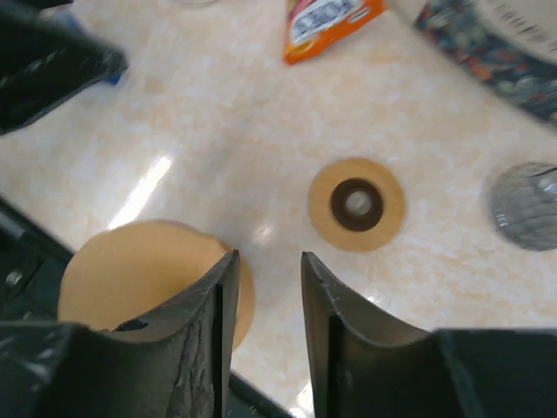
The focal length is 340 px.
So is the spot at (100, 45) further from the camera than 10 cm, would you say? yes
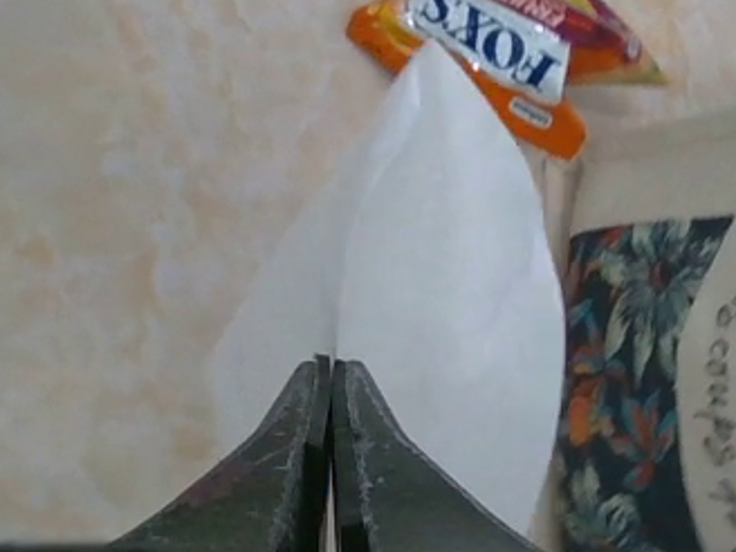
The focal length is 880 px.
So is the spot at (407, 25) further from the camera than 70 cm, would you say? no
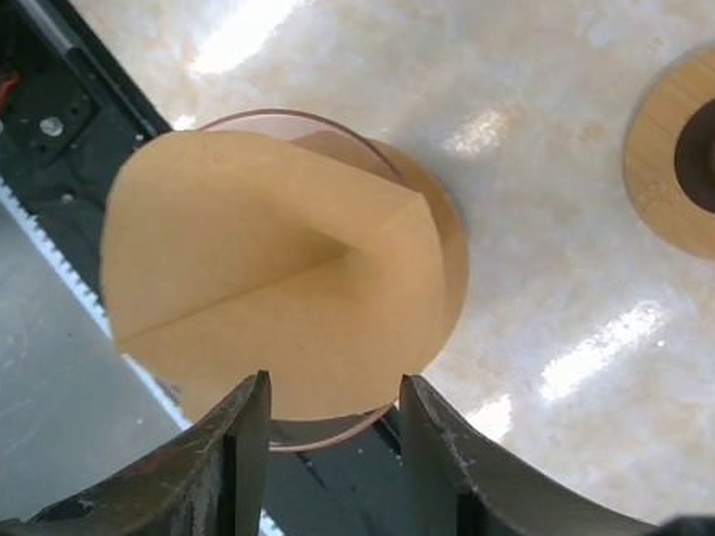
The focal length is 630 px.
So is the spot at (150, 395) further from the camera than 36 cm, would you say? yes
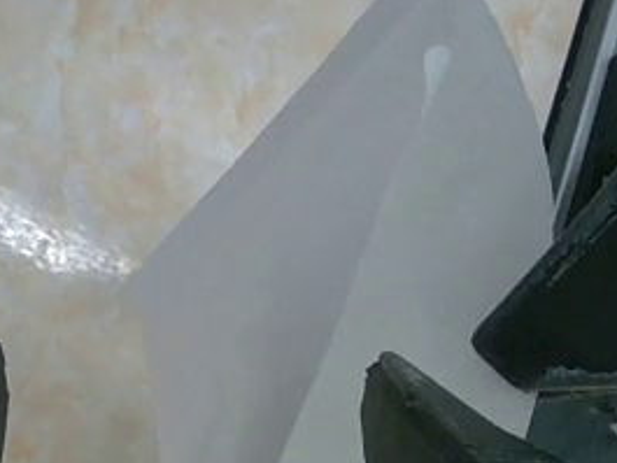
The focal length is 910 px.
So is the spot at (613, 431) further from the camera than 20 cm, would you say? yes
